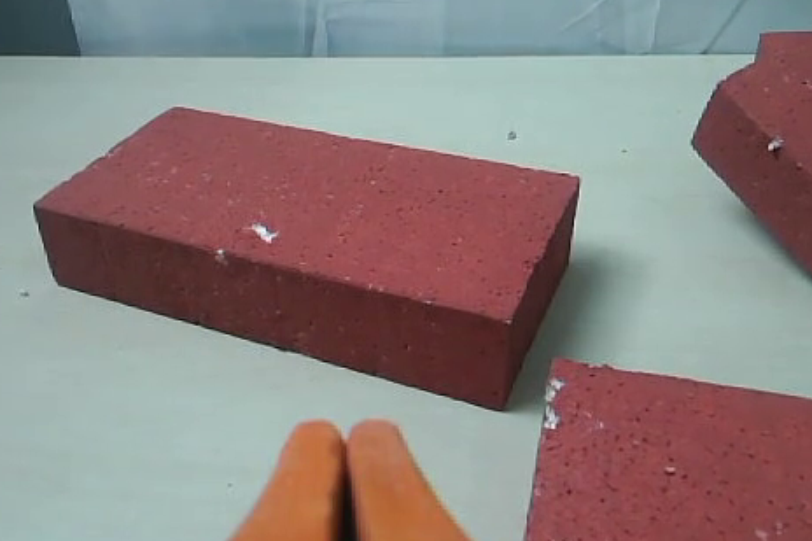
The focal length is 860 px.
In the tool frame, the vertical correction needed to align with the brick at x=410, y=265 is 5.8 cm down.
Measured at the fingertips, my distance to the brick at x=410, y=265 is 24.7 cm.
